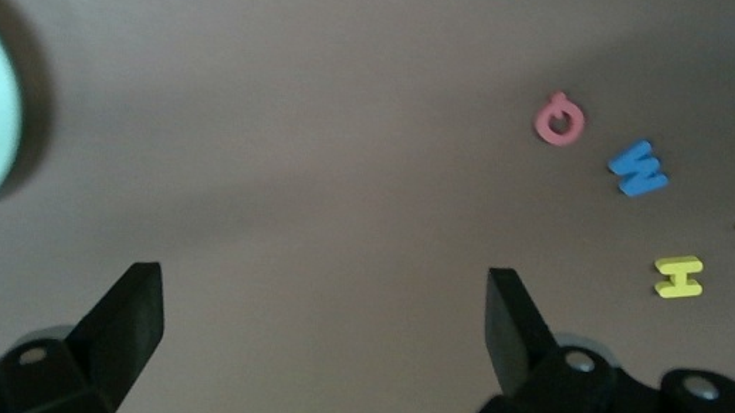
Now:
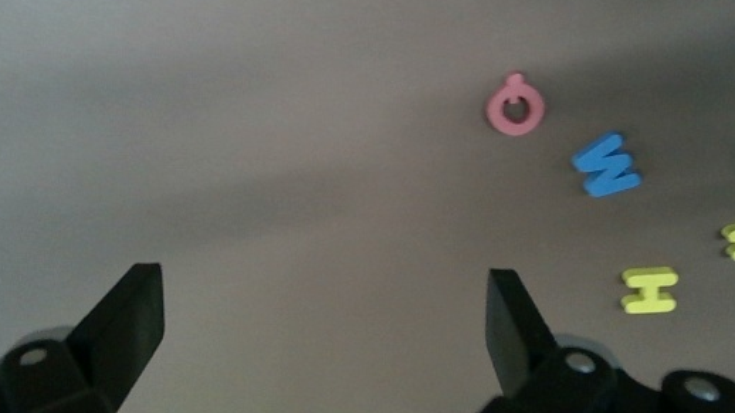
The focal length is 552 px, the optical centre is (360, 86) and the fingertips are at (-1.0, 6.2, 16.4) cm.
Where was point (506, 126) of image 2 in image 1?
[551, 137]
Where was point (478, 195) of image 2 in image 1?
[528, 197]
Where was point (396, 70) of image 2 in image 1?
[456, 92]
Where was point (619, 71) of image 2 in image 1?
[647, 88]
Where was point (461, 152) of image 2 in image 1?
[513, 160]
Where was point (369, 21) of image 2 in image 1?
[433, 51]
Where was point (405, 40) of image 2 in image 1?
[464, 66]
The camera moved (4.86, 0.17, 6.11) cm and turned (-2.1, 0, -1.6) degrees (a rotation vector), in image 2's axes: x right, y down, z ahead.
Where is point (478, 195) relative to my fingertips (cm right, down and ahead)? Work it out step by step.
Same point in image 1: (528, 197)
Lens distortion: small
With the camera's turn undone = (528, 197) rotated by (2.1, 0, 1.6) degrees = (524, 181)
Shift in x = 524 - 478 = 46 px
Pixels from centre = 524 - 360 = 164 px
Depth = (focal length * move right - pixels from centre * move ahead) / shift = (552 * 4.86 - 164 * 6.11) / 46 = (2682.72 - 1002.04) / 46 = 1680.68 / 46 = 36.5 cm
Right of the camera = (x - centre x) * depth / focal length = (478 - 360) * 36.5 / 552 = 7.8 cm
Down from the camera = (y - centre y) * depth / focal length = (195 - 86) * 36.5 / 552 = 7.2 cm
From the fingertips = (right, down, depth) - fingertips = (7.8, 7.2, 36.5) - (-1.0, 6.2, 16.4) = (8.8, 1.0, 20.1) cm
If I closed now, would that point be between the fingertips? no
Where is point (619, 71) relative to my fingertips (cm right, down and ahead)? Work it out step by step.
Same point in image 1: (647, 88)
Lens distortion: small
With the camera's turn undone = (647, 88) rotated by (2.1, 0, 1.6) degrees = (647, 76)
Shift in x = 647 - 619 = 28 px
Pixels from centre = 647 - 360 = 287 px
Depth = (focal length * move right - pixels from centre * move ahead) / shift = (552 * 4.86 - 287 * 6.11) / 28 = (2682.72 - 1753.57) / 28 = 929.15 / 28 = 33.2 cm
Right of the camera = (x - centre x) * depth / focal length = (619 - 360) * 33.2 / 552 = 15.6 cm
Down from the camera = (y - centre y) * depth / focal length = (71 - 86) * 33.2 / 552 = -0.9 cm
From the fingertips = (right, down, depth) - fingertips = (15.6, -0.9, 33.2) - (-1.0, 6.2, 16.4) = (16.6, -7.1, 16.8) cm
If I closed now, would that point be between the fingertips? no
